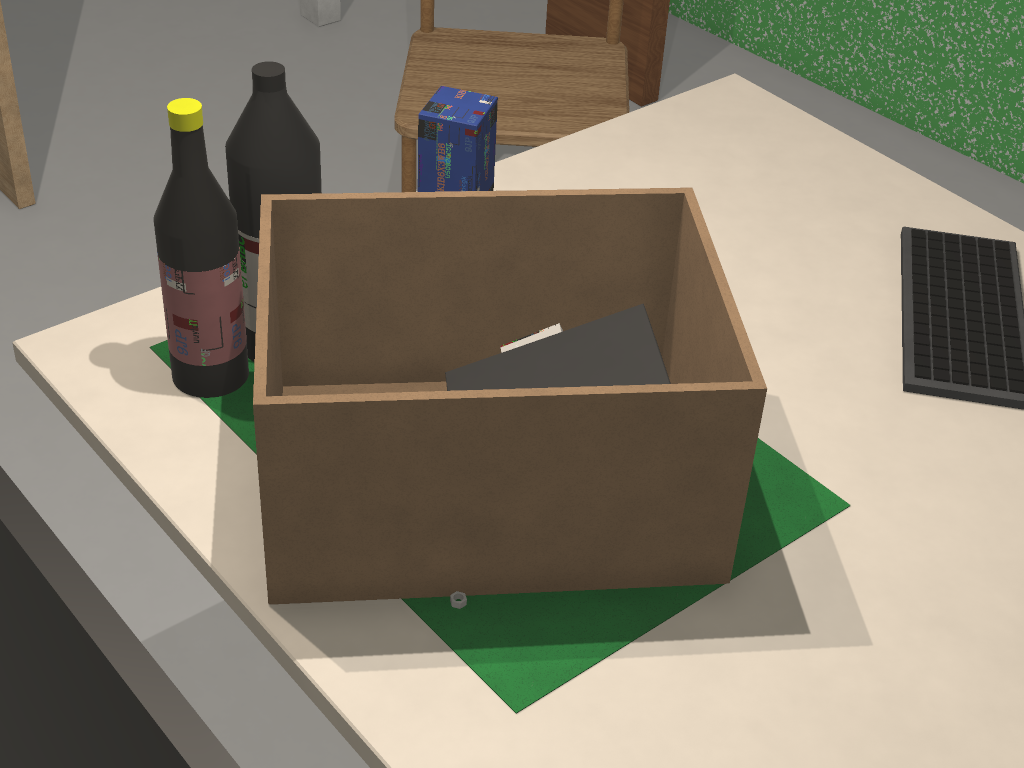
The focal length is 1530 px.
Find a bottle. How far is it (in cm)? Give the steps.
Position in the image: (199, 266)
Edges: (157, 252), (238, 243)
Apparent size = √((238 - 157)² + (252 - 243)²) = 81 px
Real size ≈ 7.5 cm
Depth = focal length · real size / apparent size = 1530 · 7.5 / 81 = 141.7 cm
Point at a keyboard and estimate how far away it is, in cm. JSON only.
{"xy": [962, 318], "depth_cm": 164.7}
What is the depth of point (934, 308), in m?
1.659
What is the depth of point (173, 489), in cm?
140.7
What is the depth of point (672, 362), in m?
1.503
